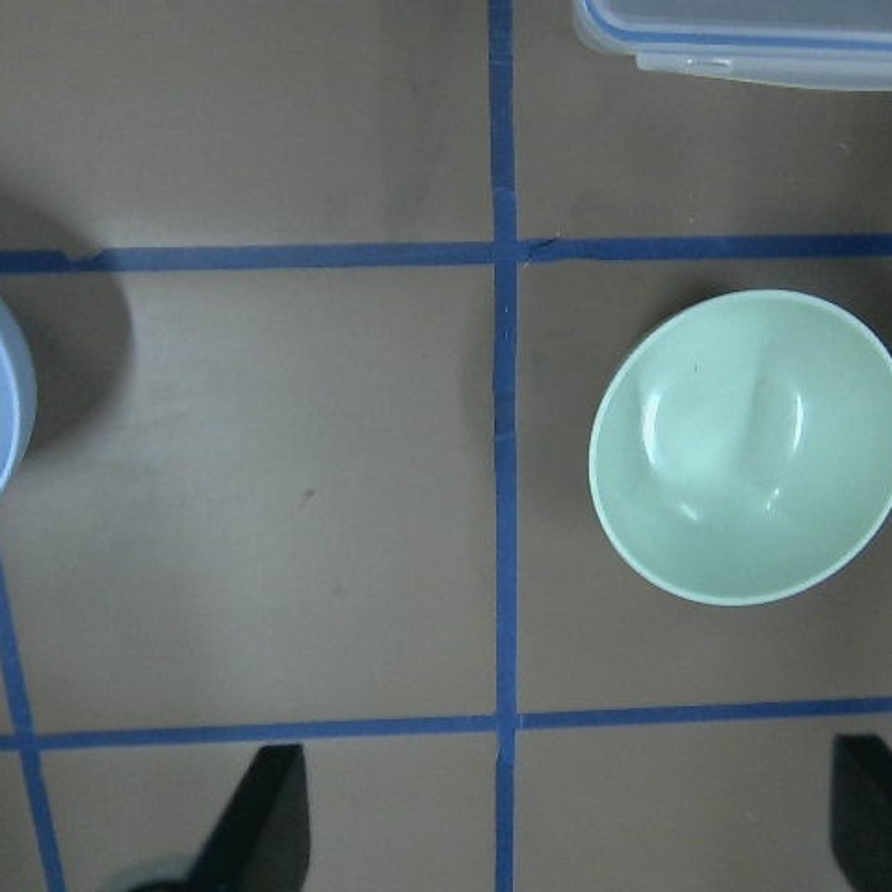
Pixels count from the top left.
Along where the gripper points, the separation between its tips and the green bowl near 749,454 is 25.7 centimeters.
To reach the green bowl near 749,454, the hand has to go right.
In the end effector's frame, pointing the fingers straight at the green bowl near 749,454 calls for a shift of 10.6 centimeters right and 2.6 centimeters up.
